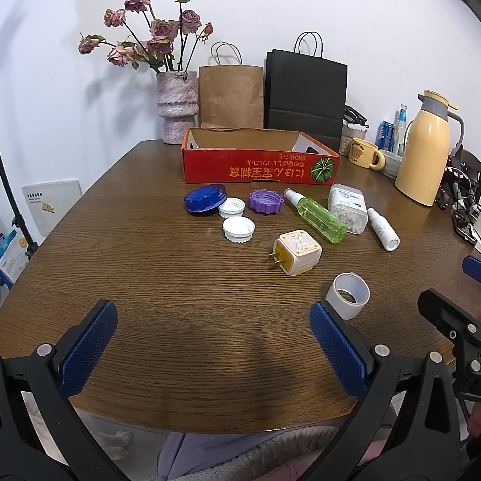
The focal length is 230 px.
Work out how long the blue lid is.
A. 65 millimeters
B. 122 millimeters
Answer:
A
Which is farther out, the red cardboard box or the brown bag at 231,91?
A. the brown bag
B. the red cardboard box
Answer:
A
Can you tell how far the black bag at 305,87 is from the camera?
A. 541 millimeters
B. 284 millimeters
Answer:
A
